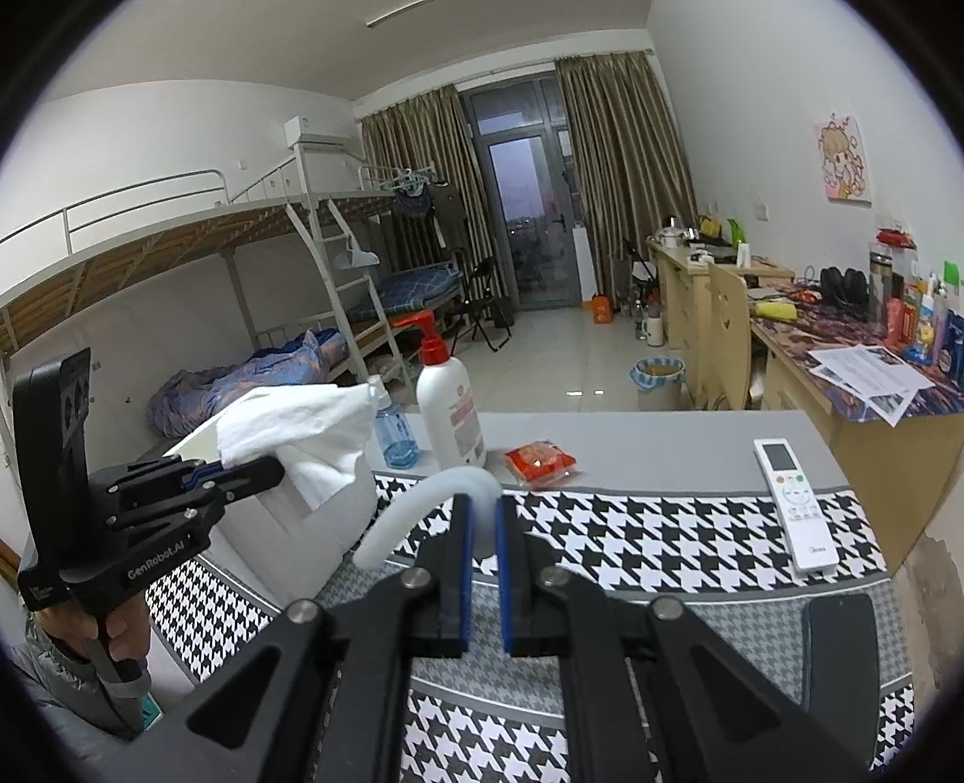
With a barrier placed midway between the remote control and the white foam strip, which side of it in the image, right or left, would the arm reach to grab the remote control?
right
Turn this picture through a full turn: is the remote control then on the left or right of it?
right
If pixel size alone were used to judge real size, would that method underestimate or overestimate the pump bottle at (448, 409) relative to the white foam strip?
underestimate
